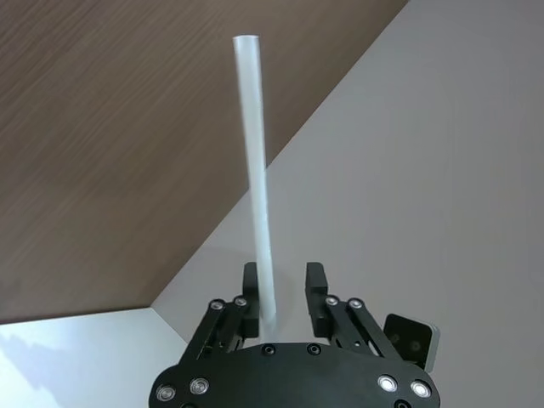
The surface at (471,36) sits 68.8 centimetres from the camera.
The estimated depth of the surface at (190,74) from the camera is 39.1 centimetres.
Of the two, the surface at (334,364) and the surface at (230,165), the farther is the surface at (230,165).
